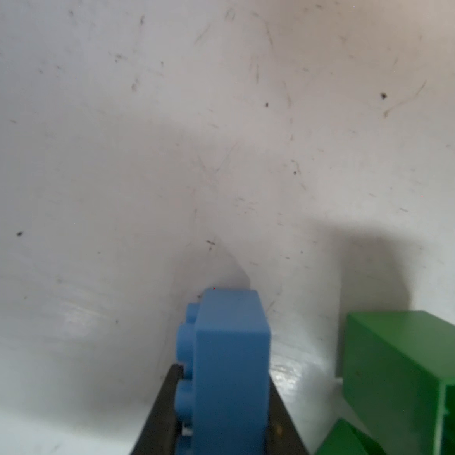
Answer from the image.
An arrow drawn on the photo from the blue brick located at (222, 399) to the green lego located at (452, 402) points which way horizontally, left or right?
right

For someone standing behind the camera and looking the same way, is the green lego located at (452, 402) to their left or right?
right

